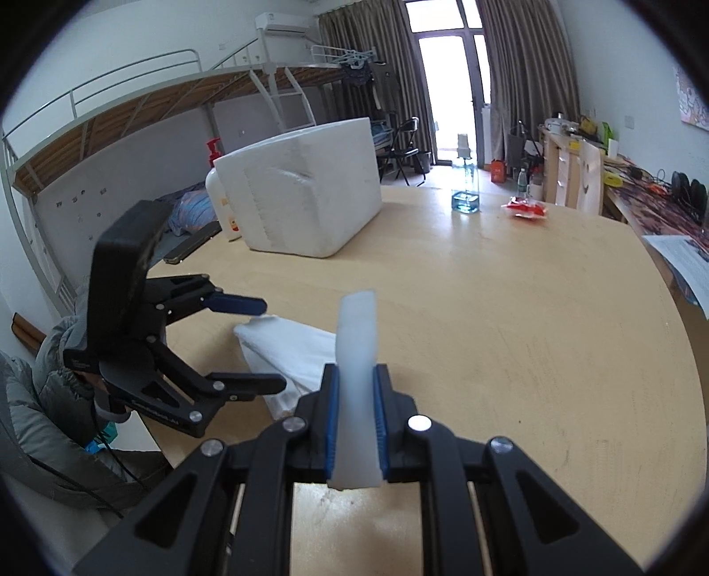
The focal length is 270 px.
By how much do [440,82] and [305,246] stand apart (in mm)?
3774

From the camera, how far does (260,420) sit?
18.2 centimetres

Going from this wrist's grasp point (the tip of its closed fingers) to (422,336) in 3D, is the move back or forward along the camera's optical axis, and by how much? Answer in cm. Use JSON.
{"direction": "forward", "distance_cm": 9.1}

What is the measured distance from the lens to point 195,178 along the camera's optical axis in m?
2.12

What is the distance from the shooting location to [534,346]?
0.18 m

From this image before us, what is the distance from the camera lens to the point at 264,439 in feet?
0.23

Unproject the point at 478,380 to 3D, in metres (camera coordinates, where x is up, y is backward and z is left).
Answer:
(-0.057, -0.177, -0.089)

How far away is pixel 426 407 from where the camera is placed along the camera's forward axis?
0.17m

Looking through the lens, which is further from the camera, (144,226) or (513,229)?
(513,229)

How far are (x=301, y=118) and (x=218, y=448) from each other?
153.07 inches

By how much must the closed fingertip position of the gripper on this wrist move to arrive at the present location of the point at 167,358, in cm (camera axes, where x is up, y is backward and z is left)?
(0.0, -1.4, 12.3)

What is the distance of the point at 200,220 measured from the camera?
4.372 ft

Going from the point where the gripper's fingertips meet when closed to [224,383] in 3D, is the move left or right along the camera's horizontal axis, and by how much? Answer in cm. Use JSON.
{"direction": "left", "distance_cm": 8.3}

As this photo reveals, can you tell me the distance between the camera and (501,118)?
235.8cm

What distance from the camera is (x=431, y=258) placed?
0.998ft

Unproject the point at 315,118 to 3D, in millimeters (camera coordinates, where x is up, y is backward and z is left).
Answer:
(2607, -3207, 570)

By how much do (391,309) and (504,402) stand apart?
13.2 cm

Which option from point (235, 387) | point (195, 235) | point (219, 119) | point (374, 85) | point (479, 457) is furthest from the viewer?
point (374, 85)

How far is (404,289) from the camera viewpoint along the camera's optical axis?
270mm

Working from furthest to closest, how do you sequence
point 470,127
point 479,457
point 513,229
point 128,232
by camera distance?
point 470,127 > point 513,229 > point 128,232 > point 479,457

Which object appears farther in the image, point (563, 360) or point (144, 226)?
point (563, 360)

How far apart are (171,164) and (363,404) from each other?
9.132 ft

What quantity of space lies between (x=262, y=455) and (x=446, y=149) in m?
4.03

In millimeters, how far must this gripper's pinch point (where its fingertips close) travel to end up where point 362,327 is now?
25

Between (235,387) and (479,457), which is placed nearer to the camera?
(479,457)

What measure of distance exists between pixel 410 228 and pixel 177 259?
1.474 feet

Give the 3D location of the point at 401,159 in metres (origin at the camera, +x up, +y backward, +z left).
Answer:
(1.756, -3.000, -0.568)
